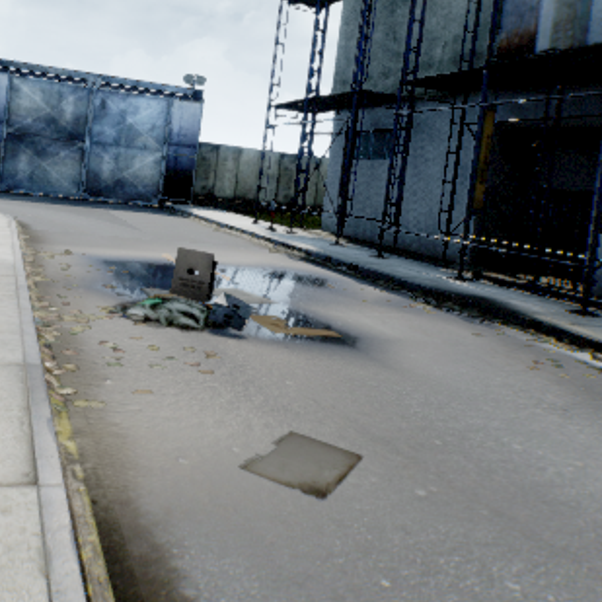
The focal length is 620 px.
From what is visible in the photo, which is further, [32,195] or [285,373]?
[32,195]

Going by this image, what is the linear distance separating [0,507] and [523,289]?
510 inches

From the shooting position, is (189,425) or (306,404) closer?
(189,425)

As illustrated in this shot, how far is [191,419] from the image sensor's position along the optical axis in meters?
4.84

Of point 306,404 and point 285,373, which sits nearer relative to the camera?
point 306,404

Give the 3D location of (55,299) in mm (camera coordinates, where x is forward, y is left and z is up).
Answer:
(7847, 3232, 17)

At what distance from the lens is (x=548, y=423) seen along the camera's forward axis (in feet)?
20.7

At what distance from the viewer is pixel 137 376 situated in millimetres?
5527

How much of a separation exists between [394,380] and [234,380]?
1768 mm

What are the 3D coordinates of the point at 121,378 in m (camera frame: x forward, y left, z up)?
(5.41, 1.58, -0.66)

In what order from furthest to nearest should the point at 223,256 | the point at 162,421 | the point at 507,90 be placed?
the point at 507,90 > the point at 223,256 > the point at 162,421

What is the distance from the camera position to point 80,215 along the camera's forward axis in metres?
20.3

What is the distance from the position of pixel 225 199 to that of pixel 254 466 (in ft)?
98.4

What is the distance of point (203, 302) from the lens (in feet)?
29.8

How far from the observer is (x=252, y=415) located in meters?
5.15

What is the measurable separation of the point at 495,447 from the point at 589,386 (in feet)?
9.68

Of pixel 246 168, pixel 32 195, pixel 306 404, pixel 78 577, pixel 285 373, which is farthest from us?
pixel 246 168

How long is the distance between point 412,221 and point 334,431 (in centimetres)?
1651

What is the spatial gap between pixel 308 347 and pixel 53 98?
25741 millimetres

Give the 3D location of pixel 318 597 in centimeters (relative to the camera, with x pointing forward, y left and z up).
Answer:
(315, -4, -130)

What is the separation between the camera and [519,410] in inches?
259

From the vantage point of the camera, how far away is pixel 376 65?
73.5 ft

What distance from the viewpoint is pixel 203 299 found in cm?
856
